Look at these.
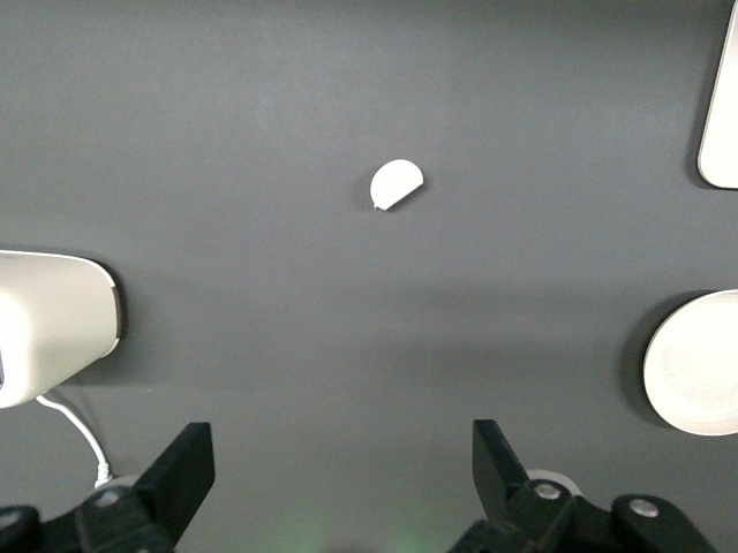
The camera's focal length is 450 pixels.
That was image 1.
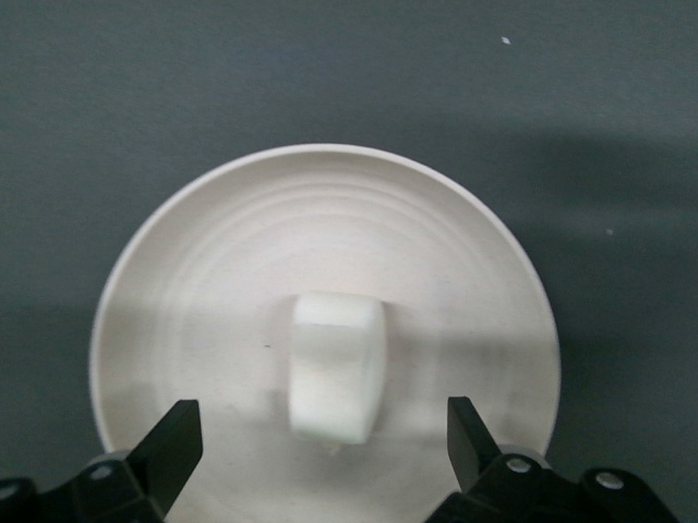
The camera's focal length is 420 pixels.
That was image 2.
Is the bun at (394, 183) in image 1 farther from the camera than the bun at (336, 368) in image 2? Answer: Yes.
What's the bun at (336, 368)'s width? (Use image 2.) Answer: 4.6 centimetres.
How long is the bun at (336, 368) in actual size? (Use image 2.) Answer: 7.0 centimetres.
